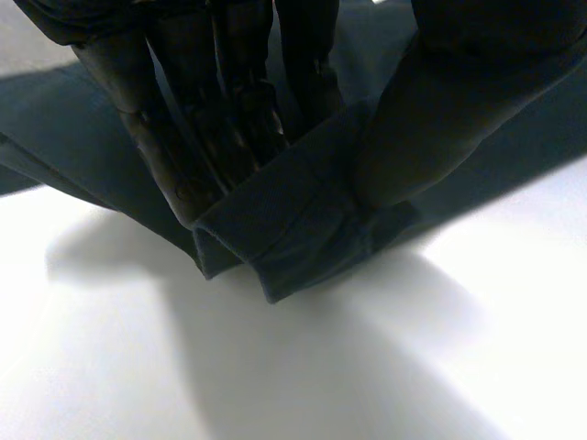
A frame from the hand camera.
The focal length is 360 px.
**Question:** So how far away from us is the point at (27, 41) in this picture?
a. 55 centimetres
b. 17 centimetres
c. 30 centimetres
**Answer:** a

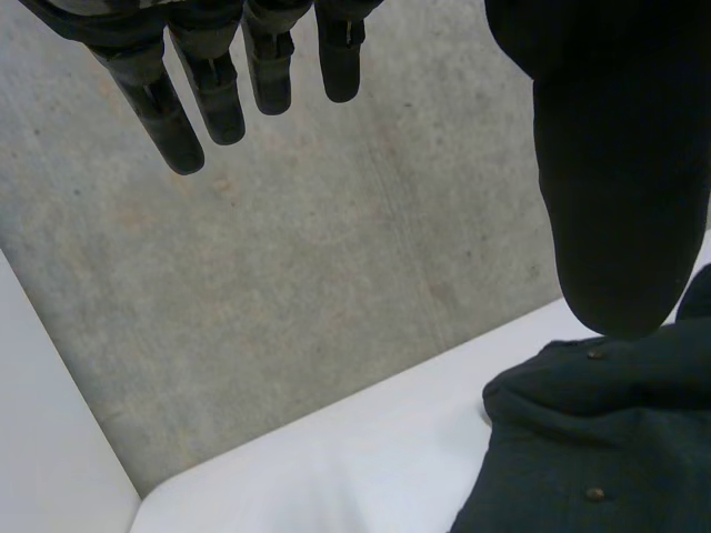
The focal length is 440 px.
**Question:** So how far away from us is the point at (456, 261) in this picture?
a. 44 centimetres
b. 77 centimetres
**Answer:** b

